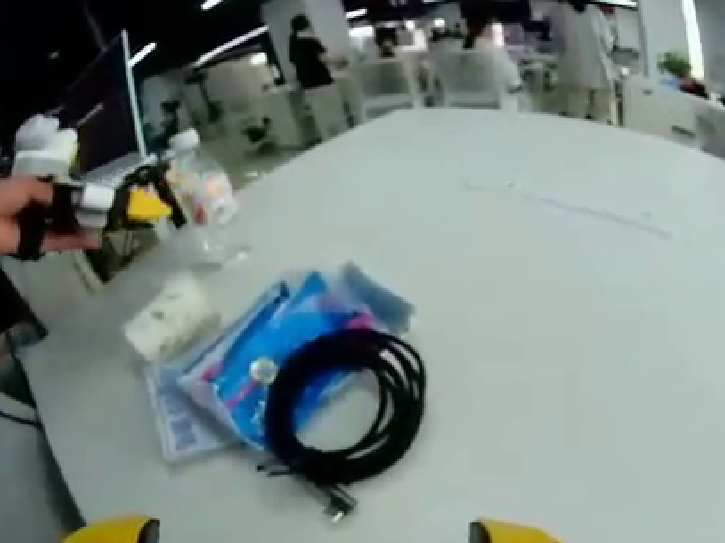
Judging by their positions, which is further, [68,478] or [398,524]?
[68,478]

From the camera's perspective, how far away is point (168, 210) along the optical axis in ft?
1.163

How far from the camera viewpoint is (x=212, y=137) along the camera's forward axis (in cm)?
435.0

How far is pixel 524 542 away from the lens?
0.243 feet

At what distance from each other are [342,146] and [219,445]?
75.1 cm

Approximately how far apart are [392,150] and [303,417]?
2.028ft

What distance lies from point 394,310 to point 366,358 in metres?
0.045

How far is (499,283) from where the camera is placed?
32.4 centimetres

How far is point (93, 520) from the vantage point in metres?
0.178

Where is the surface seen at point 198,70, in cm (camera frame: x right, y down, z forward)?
(-195.4, -274.0, 409.0)

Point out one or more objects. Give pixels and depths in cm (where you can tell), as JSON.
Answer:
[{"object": "bottle", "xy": [202, 186], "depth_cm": 39.4}, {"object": "bench", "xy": [608, 292], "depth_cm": 28.9}, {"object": "cable coil", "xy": [344, 403]}]

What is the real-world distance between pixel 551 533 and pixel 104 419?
1.201ft

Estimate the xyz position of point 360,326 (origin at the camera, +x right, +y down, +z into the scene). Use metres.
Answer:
(-0.001, 0.041, 0.278)

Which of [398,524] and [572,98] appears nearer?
[398,524]

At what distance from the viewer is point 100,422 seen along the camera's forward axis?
0.265 metres

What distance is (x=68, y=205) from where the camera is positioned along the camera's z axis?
0.281 m

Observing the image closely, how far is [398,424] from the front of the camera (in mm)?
209
